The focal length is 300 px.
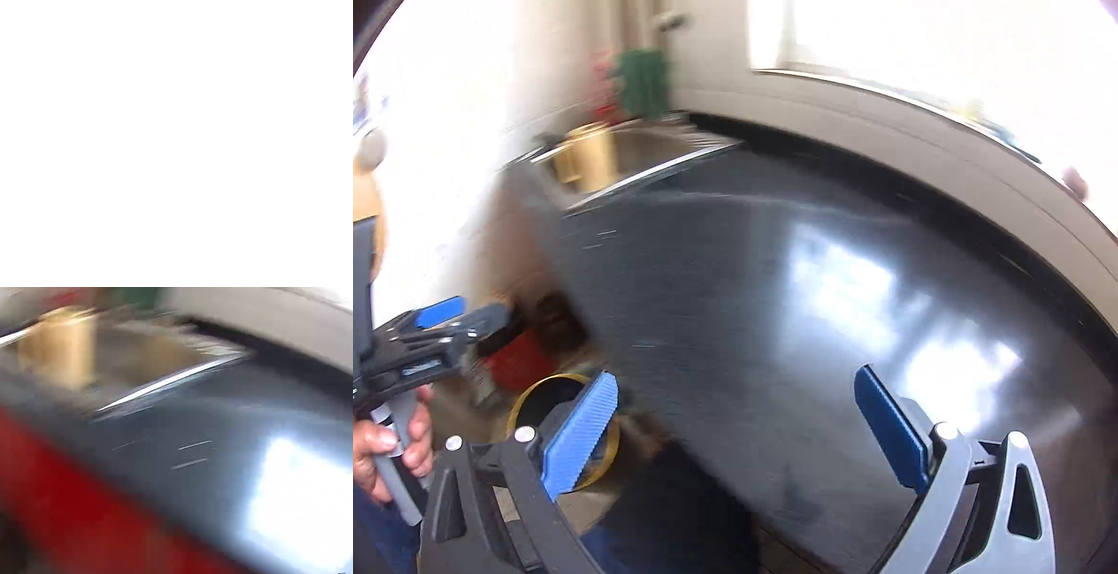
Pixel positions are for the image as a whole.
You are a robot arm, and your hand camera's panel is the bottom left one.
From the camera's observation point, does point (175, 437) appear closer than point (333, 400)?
Yes

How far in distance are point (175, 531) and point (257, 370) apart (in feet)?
1.313

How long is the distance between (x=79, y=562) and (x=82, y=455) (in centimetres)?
43.1

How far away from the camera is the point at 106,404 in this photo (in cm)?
34.6

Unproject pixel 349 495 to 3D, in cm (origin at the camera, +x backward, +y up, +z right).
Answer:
(-27.3, -6.2, 18.4)

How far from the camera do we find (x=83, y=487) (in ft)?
1.333

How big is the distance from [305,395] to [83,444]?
0.369 metres

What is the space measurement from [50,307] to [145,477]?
718mm

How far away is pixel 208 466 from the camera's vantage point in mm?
282

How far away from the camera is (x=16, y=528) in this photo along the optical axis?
0.879 metres

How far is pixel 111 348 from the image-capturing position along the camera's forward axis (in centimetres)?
70.7

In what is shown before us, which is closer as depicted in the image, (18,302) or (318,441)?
(318,441)

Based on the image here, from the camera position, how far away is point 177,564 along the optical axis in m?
0.340

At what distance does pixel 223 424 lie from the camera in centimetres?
35.3

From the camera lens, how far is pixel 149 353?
2.152 ft

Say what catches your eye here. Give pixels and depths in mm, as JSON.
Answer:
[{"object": "dark glossy countertop", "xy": [277, 450], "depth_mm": 319}]

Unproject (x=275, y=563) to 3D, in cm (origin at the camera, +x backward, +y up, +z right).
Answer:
(-19.6, -9.7, 7.3)

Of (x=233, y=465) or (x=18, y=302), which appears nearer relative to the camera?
(x=233, y=465)
